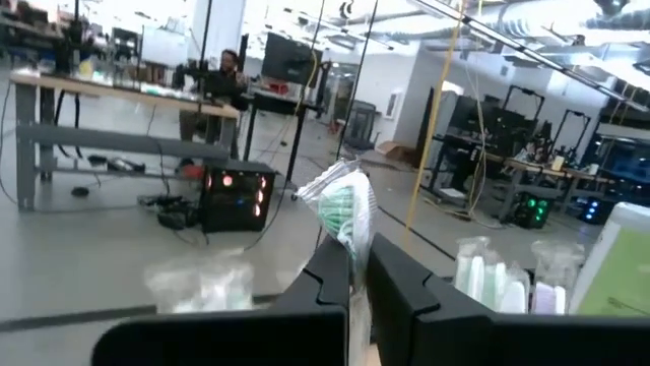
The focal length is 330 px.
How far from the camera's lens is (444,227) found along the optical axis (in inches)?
144.58

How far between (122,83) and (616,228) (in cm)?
255.6

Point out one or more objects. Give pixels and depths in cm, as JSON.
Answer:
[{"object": "plastic-wrapped toothbrush", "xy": [346, 207], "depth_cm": 10.0}]

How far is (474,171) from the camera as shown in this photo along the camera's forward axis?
4631mm

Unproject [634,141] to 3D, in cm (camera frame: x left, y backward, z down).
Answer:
(-436.7, -464.0, -63.1)

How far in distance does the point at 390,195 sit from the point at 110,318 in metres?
3.44

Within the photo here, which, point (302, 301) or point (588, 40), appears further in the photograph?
point (588, 40)

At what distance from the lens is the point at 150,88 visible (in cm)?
225.5

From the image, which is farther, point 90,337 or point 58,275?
point 58,275

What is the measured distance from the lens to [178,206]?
2436 millimetres

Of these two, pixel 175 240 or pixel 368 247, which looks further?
pixel 175 240

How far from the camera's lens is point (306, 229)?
9.062 ft

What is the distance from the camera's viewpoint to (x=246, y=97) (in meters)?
2.92

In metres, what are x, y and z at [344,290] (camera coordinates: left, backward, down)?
(-0.003, -0.067, 0.021)

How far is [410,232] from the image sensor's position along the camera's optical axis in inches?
128.13

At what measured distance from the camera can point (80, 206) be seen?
2.23 meters

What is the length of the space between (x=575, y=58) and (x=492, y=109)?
5.433ft

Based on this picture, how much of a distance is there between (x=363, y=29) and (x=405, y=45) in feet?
2.75
